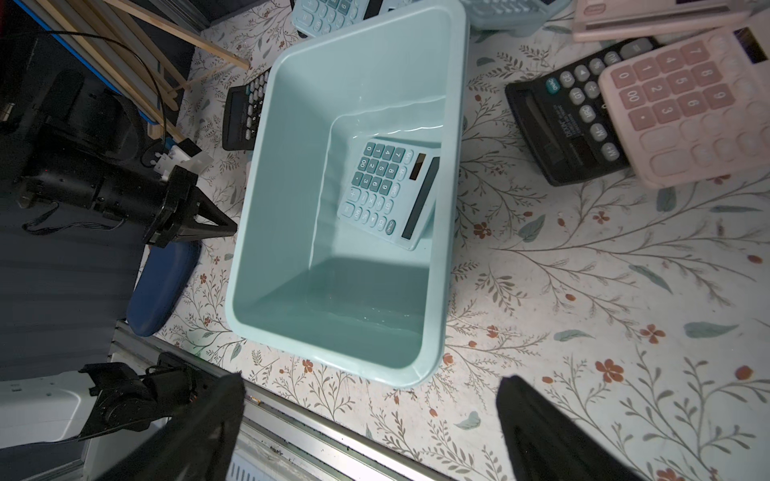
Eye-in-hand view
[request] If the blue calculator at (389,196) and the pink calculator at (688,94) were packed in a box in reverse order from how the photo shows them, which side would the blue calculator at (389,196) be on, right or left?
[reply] right
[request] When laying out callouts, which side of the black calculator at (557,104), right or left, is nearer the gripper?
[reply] left
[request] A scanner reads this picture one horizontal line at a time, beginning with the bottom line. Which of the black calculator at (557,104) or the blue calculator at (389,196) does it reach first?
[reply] the blue calculator
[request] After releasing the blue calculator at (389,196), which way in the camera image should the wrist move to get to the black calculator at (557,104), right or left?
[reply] right
